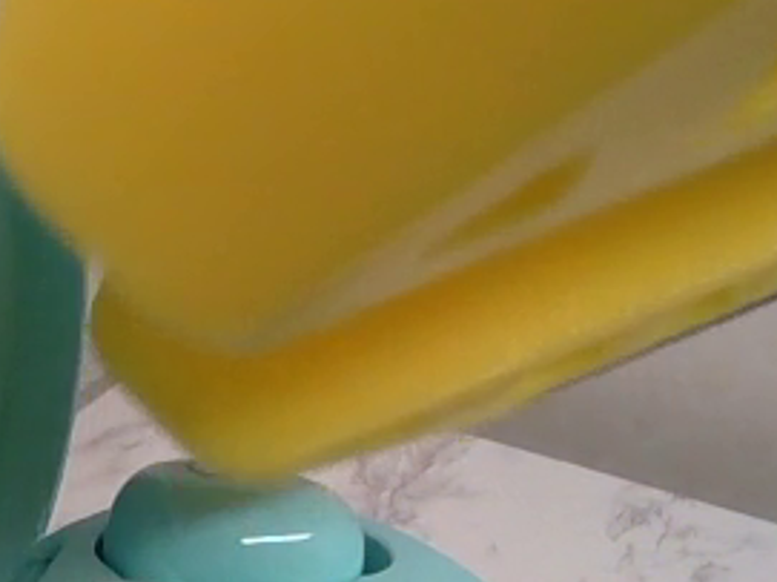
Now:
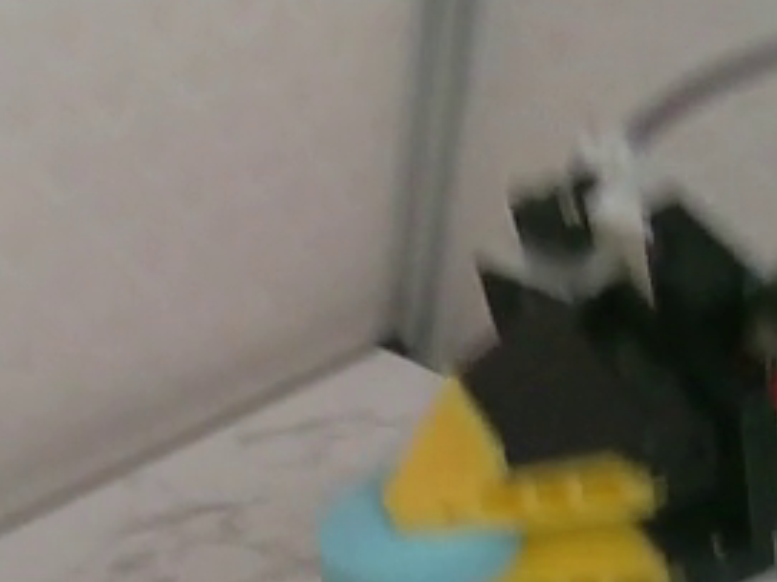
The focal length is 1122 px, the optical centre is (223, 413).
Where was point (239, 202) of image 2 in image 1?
out of view
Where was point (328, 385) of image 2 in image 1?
[117, 394]
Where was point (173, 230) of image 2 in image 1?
out of view
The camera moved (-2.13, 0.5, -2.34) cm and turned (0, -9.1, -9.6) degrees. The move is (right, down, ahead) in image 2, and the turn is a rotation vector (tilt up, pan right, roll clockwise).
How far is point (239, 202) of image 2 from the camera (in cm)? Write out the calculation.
Match in image 1: out of view, so can't triangulate
Depth by eye ≈ 71.2 cm
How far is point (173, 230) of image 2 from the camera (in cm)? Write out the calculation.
Match in image 1: out of view, so can't triangulate
Depth by eye ≈ 68.0 cm
